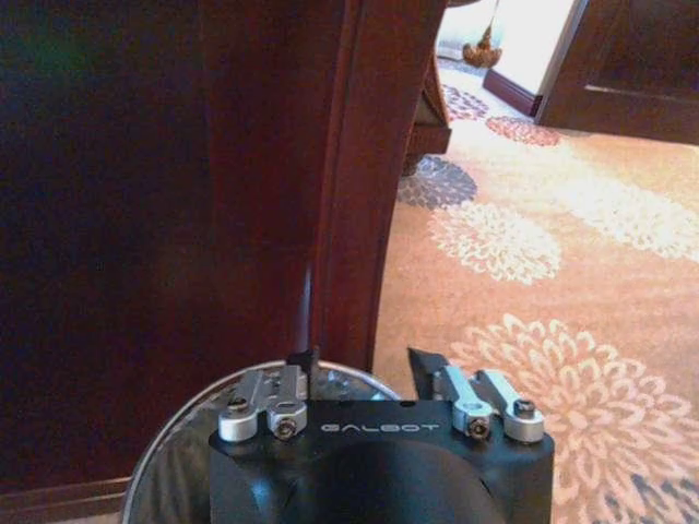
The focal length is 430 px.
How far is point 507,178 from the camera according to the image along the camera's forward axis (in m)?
1.34

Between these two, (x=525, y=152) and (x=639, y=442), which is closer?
(x=639, y=442)

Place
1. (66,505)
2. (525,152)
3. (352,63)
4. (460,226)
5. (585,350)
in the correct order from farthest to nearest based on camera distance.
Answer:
(525,152) > (460,226) > (585,350) > (66,505) > (352,63)

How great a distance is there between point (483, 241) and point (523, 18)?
1.35 meters

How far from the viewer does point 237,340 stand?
642 mm

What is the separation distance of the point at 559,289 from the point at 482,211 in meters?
0.32

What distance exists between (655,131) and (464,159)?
1.04 meters

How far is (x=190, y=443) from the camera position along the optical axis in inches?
13.20

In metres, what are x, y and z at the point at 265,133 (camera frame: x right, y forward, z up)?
(-0.125, 0.679, 0.208)

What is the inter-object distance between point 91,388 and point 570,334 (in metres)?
0.81

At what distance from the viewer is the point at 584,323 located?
84.3 centimetres

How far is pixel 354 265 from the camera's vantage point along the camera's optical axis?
0.41 metres

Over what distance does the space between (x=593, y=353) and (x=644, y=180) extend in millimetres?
1021

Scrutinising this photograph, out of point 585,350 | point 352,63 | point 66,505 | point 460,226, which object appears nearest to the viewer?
point 352,63

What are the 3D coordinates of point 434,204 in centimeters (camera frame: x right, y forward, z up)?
(24.0, 115.0, 16.1)

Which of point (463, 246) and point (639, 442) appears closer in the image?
point (639, 442)

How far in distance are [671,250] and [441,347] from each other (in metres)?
0.79

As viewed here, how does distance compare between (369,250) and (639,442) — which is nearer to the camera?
(369,250)

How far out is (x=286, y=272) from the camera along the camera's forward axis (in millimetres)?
772

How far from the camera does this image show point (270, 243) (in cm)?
80.8

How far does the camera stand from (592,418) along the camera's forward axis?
66.4 centimetres

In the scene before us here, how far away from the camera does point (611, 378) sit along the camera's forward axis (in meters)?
0.73

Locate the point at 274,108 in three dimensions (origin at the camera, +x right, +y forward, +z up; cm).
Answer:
(-10.8, 65.9, 24.1)
